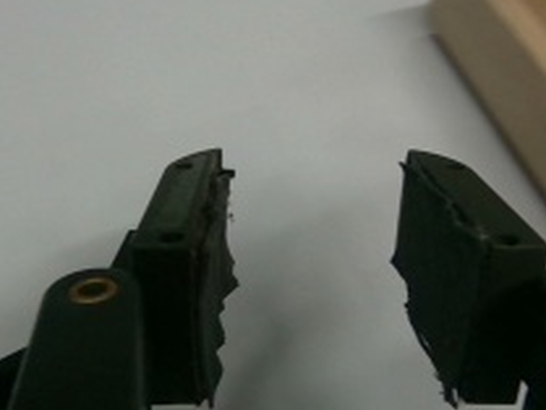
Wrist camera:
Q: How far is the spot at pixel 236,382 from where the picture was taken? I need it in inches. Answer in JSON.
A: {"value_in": 4.9}
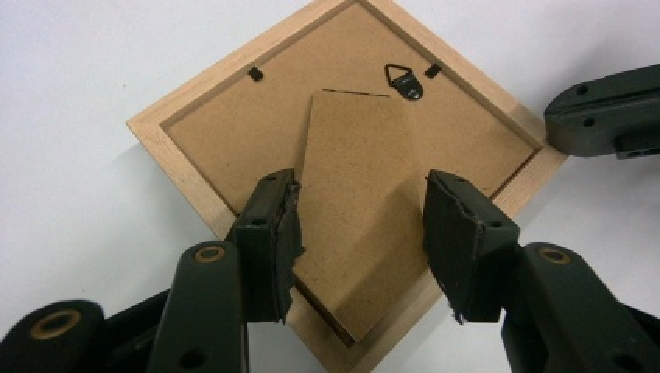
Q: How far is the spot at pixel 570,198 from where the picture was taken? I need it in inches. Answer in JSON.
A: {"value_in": 6.0}
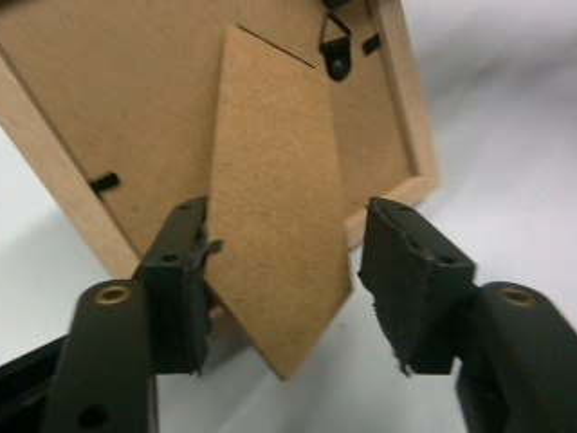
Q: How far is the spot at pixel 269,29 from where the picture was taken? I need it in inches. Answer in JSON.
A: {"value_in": 4.7}
